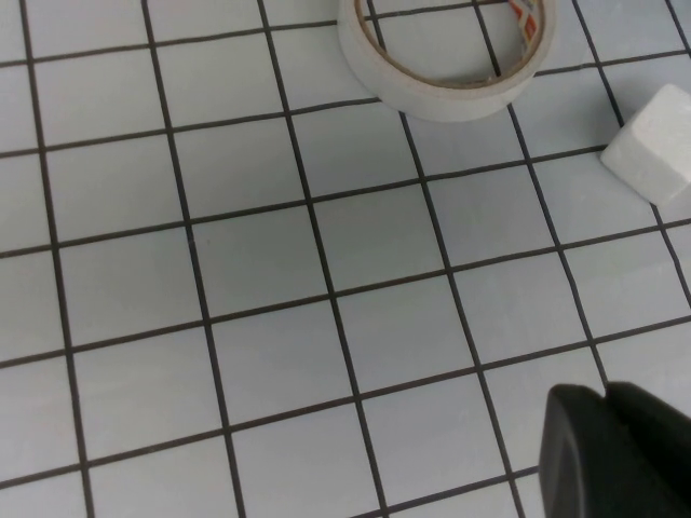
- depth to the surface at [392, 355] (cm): 25.8
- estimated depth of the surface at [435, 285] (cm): 27.0
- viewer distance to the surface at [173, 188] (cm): 26.8
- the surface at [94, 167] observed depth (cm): 26.6
